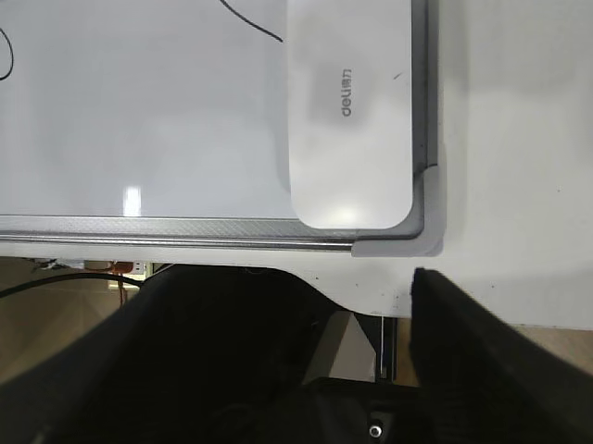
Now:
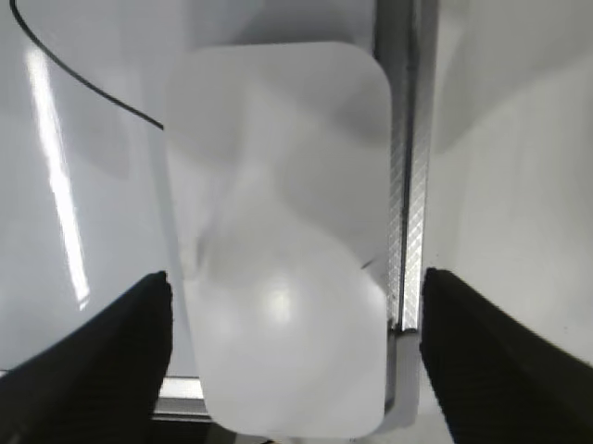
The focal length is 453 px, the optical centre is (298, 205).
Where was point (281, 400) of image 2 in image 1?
[343, 187]
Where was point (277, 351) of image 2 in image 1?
[343, 145]
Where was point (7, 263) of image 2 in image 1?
[172, 134]
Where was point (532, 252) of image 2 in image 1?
[518, 121]
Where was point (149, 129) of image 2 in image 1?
[273, 41]
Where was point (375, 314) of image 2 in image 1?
[405, 111]
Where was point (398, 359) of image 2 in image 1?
[426, 191]
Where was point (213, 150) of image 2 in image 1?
[314, 21]
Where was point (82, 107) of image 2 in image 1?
[238, 32]
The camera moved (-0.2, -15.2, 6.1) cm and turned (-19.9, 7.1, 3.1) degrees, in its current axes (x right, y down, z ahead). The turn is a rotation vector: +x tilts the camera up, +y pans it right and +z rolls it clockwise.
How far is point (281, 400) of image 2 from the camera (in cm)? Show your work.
In image 1: (343, 187)
Lens distortion: small
With the camera's turn undone = (343, 187) rotated by (19.9, -7.1, -3.1) degrees = (282, 20)
Parallax in y = 20 - 400 = -380 px
Pixels from centre = 20 - 205 = -185 px
Depth = (focal length · move down - pixels from centre · move ahead) / parallax = (453 · (-15.2) - (-185) · 6.1) / (-380) = (-6885.6 - (-1128.5)) / (-380) = -5757.1 / (-380) = 15.2 cm
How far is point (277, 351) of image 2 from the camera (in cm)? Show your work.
In image 1: (343, 145)
Lens distortion: small
With the camera's turn undone = (343, 145) rotated by (19.9, -7.1, -3.1) degrees = (280, -31)
Parallax in y = -31 - 351 = -382 px
Pixels from centre = -31 - 205 = -236 px
Depth = (focal length · move down - pixels from centre · move ahead) / parallax = (453 · (-15.2) - (-236) · 6.1) / (-382) = (-6885.6 - (-1439.6)) / (-382) = -5446 / (-382) = 14.3 cm
